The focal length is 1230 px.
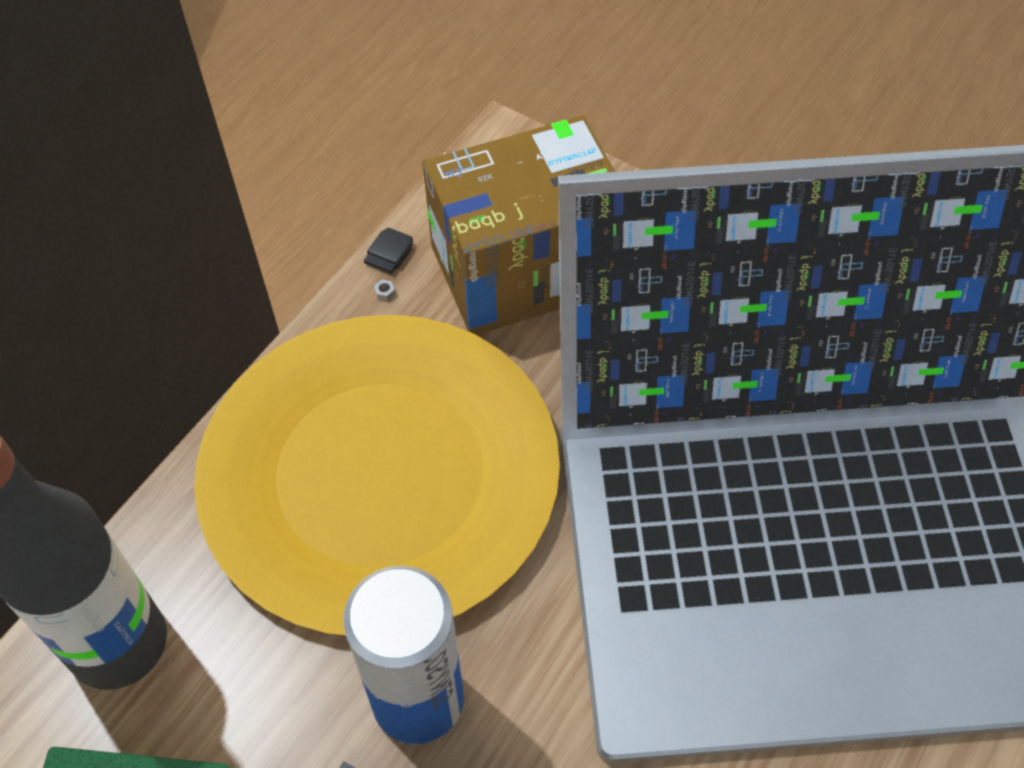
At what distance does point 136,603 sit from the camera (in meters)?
0.676

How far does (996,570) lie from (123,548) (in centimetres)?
53.2

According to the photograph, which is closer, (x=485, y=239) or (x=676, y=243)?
(x=676, y=243)

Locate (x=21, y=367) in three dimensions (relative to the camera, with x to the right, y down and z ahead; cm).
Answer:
(-47.6, -1.6, 119.3)

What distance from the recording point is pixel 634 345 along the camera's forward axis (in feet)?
2.436

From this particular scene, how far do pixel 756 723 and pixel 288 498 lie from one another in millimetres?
314

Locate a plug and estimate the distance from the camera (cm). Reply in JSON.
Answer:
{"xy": [389, 250], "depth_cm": 87.7}

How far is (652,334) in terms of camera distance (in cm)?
73.8

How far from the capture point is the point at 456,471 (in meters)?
0.785

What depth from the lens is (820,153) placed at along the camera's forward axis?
6.889ft

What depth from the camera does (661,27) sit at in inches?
89.44

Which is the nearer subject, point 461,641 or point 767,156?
point 461,641

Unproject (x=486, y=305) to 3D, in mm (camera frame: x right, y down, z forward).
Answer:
(-17, -52, 822)

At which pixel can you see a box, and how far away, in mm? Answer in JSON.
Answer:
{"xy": [506, 219], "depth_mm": 783}

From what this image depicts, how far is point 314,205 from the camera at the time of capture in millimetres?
2052

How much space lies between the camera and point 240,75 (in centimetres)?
221.8

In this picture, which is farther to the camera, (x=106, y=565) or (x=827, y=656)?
(x=827, y=656)

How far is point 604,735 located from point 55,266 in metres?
0.749

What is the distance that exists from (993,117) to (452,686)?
183.3 centimetres
